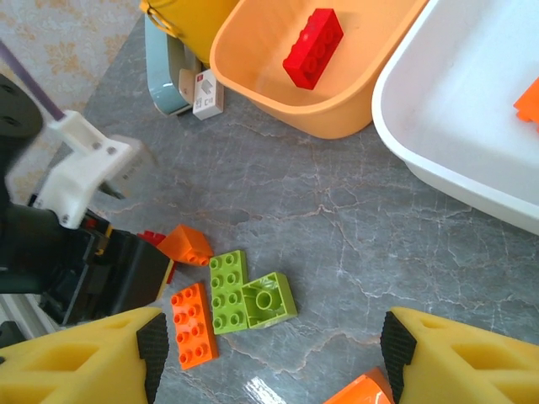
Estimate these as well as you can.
[request] Report the 3D vector pointing from the gripper's fingertips to the white tag. Axes: x forward, y left, z up. Units: metres.
[reply] 0.265, 0.073, 0.153
